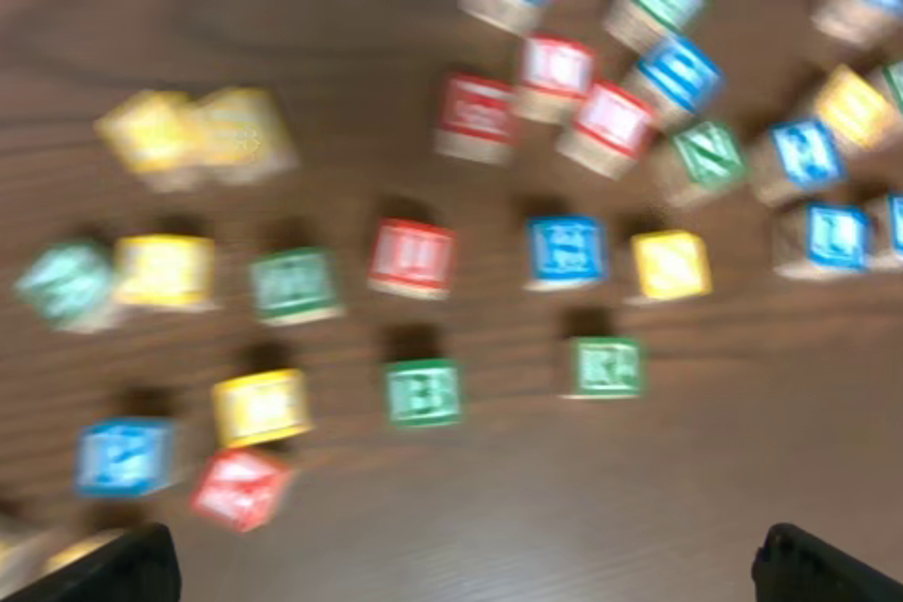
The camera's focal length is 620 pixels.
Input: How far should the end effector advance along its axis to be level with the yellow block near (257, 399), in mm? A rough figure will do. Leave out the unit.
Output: 168
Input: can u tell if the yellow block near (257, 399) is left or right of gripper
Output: left
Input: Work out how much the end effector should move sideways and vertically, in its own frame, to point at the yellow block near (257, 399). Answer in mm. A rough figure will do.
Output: 92 left, then 74 down
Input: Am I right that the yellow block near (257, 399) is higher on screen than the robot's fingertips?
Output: yes
